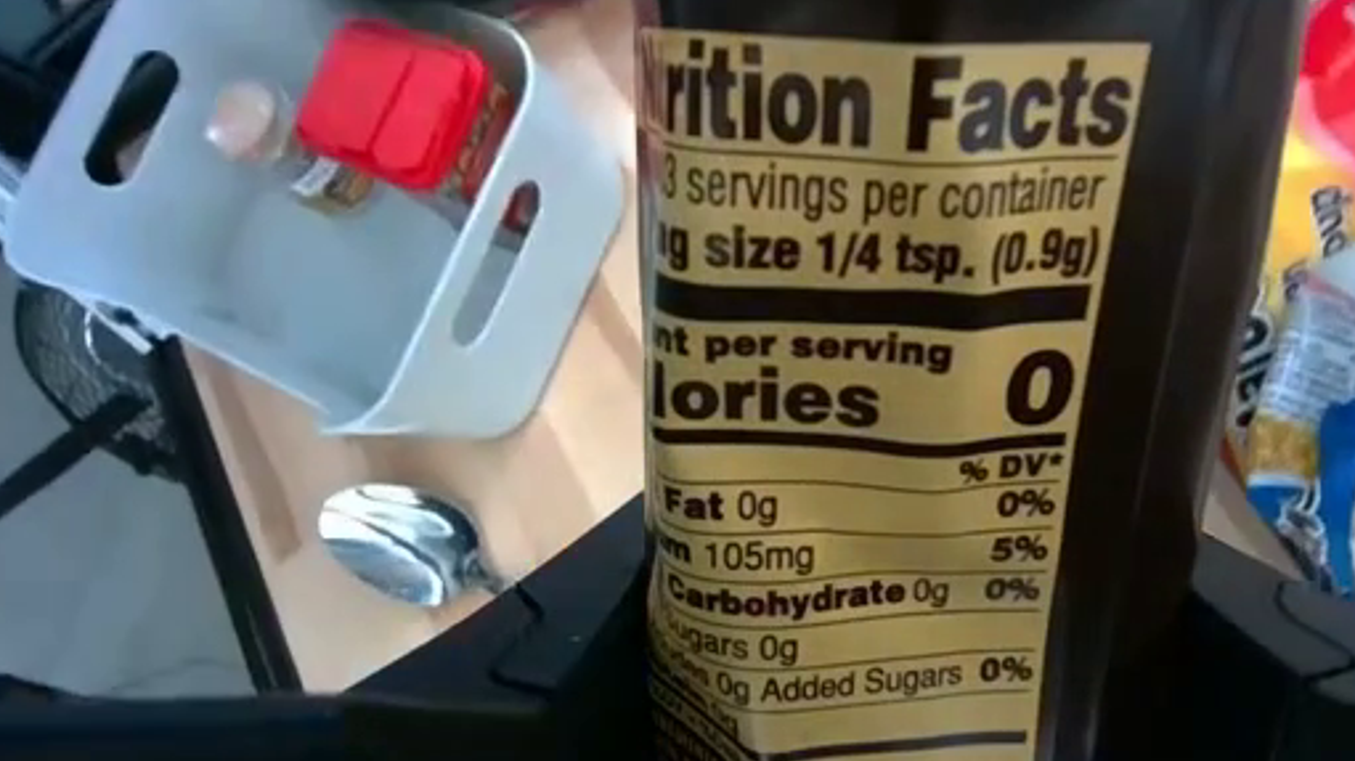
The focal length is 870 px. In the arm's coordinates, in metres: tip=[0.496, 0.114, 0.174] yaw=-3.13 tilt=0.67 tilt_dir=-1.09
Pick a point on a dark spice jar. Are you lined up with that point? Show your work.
Dark spice jar: pixel (918, 407)
Where the gripper would land, going straight down: (889, 519)
Offset right in the picture ≈ 0.015 m
Offset up in the picture ≈ 0.005 m
Picture right, in the arm's axes = (cos(yaw), sin(yaw)) = (cos(-3.13), sin(-3.13)) = (-1.000, -0.012)
Picture up, in the arm's axes = (-sin(yaw), cos(yaw)) = (0.012, -1.000)
Move = offset right × picture right + offset up × picture up = 0.015 × (-1.000, -0.012) + 0.005 × (0.012, -1.000) = (-0.015, -0.005) m
Target = tip + move = (0.496, 0.114) + (-0.015, -0.005) = (0.481, 0.109) m
Length of the move = √((-0.015)² + (-0.005)²) = 0.016 m
Lined up (within 0.02 m)? 0.016 < 0.02, so yes
